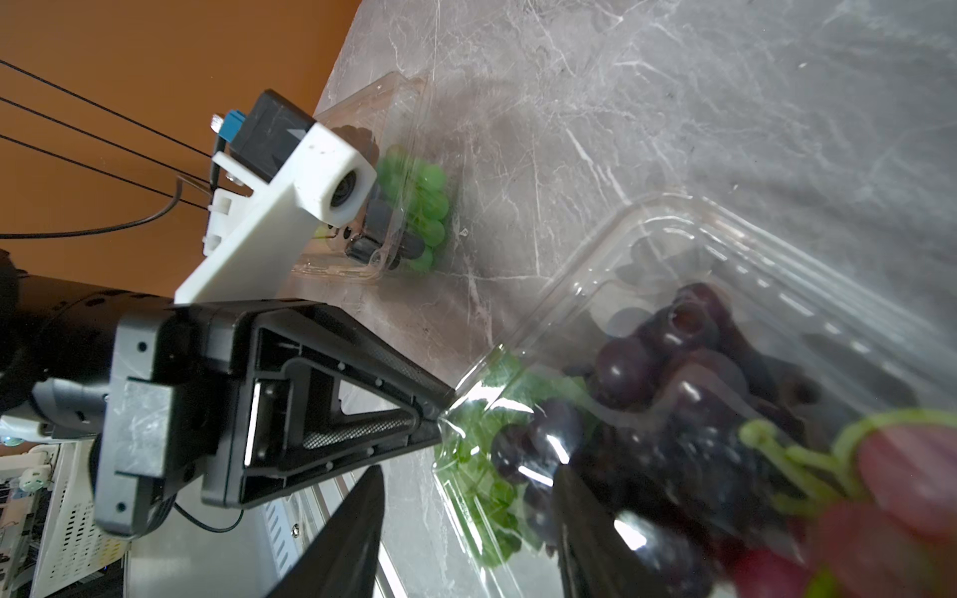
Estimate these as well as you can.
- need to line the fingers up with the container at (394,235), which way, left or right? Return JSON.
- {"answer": "left"}
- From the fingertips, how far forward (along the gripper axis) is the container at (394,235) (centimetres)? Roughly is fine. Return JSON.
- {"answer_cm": 14}
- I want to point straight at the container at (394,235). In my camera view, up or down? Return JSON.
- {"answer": "up"}
